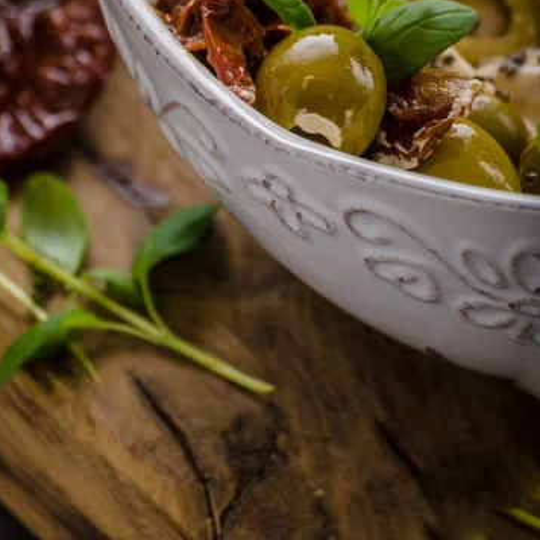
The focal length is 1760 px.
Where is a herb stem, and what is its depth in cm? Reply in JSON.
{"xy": [137, 319], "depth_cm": 30.7}
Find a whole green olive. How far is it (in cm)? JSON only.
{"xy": [325, 87], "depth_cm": 25.9}
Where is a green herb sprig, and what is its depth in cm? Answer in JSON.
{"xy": [383, 12], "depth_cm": 26.9}
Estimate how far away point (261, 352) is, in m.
0.304
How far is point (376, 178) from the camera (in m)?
0.245
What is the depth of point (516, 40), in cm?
30.6
